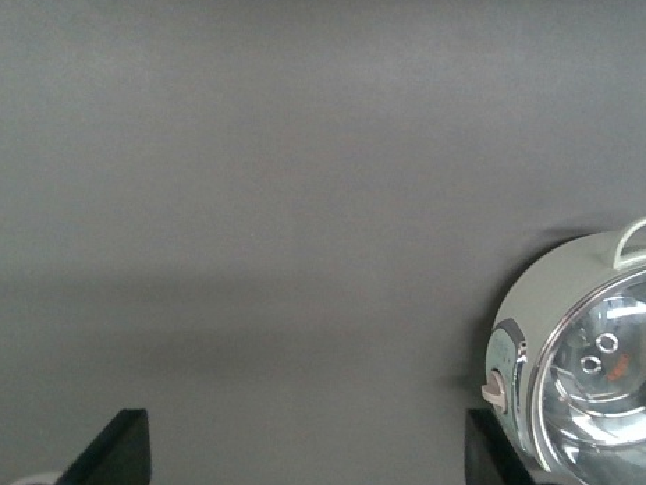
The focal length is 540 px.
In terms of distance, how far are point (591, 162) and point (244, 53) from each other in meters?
0.37

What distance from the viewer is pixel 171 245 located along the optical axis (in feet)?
1.87

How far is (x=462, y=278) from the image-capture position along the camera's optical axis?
0.57 meters

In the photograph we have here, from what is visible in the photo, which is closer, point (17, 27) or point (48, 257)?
point (17, 27)

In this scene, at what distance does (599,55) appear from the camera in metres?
0.52

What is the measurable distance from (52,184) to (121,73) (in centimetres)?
13.7

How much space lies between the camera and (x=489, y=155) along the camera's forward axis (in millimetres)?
543

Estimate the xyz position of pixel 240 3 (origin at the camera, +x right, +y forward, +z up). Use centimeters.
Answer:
(-8.0, 52.0, 23.2)

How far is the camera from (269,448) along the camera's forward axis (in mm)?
613

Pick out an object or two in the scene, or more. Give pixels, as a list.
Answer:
- glass lid (635, 376)

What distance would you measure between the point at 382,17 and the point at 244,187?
216 millimetres

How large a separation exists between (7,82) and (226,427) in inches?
16.85

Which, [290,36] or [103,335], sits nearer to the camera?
[290,36]

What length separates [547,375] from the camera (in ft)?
1.51

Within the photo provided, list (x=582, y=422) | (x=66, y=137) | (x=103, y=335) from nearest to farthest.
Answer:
(x=582, y=422) < (x=66, y=137) < (x=103, y=335)

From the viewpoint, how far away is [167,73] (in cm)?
53.4

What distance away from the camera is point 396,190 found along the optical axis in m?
0.55

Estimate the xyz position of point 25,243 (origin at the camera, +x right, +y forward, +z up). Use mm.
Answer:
(-314, 572, -1)
